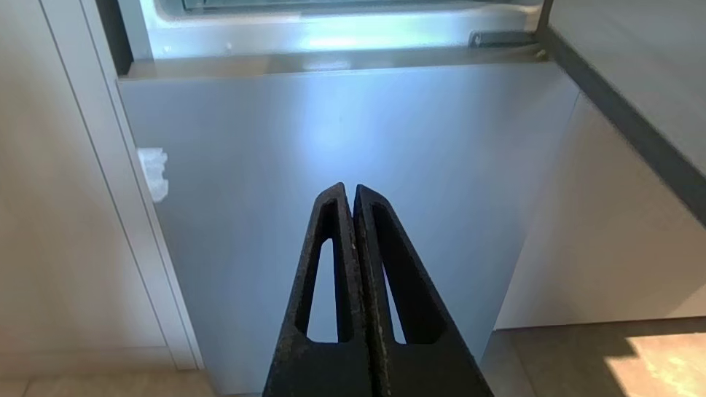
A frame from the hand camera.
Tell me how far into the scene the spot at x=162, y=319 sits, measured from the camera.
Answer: 99.2 cm.
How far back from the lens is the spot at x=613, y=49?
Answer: 51.0 cm.
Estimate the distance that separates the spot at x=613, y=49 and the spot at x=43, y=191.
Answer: 84.2 cm.
